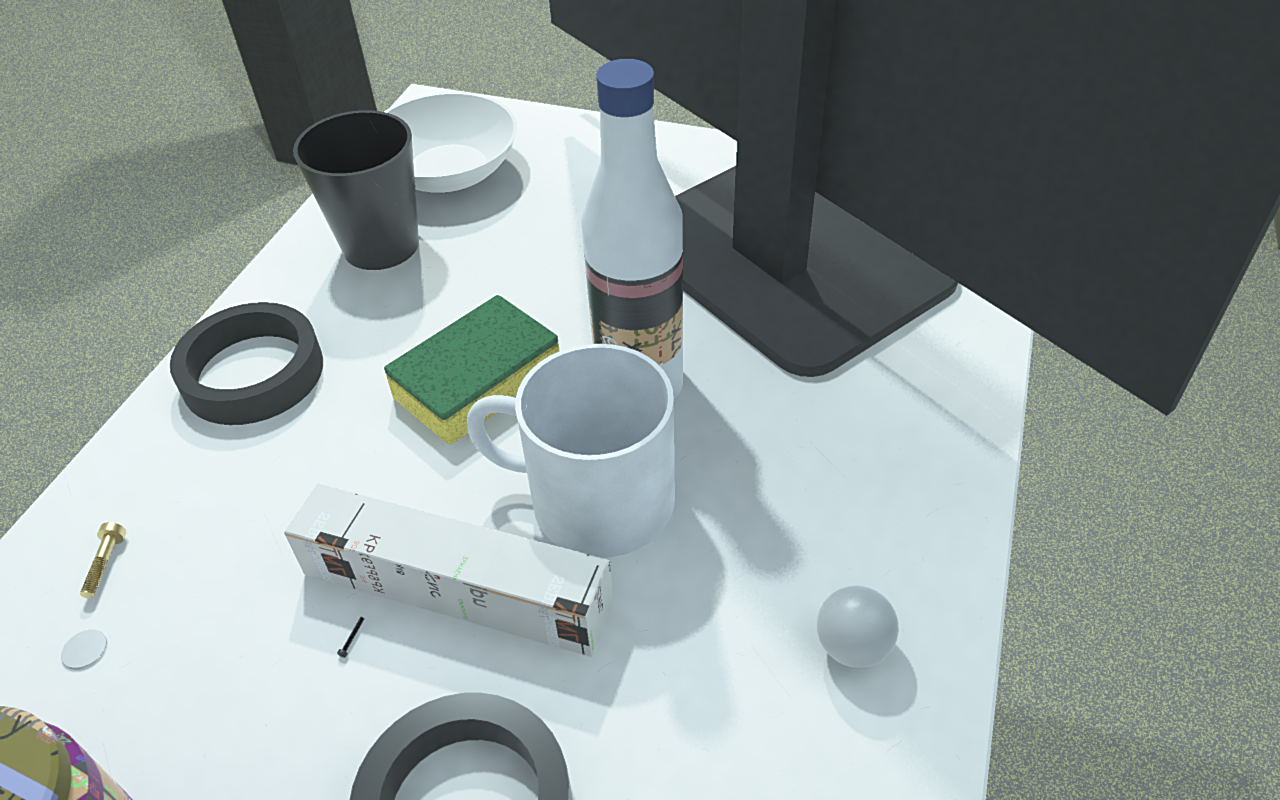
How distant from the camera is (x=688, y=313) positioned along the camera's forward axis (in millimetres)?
752

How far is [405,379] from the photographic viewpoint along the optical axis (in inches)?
26.46

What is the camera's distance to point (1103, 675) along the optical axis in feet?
4.118

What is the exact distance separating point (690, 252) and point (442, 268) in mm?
192

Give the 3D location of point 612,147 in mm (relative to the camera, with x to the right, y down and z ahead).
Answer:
(-15, -137, 556)

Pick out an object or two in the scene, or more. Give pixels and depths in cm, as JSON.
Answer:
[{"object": "box", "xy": [454, 568], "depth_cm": 55.4}, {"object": "bowl", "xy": [456, 138], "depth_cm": 90.7}]

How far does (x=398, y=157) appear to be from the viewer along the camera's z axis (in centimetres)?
73.3

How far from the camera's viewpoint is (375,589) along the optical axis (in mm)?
590

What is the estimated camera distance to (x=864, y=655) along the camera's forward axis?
0.529 meters

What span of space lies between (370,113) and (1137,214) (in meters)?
0.536

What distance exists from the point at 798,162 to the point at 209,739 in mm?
493

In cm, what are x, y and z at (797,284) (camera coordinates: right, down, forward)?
(11.6, -8.5, 75.5)

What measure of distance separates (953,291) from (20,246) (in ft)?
5.966

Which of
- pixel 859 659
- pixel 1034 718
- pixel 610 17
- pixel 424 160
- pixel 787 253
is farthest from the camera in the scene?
pixel 1034 718

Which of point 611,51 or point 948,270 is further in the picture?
point 611,51

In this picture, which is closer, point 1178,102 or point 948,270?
point 1178,102

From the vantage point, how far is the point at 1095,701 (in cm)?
123.3

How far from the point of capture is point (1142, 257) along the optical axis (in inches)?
20.86
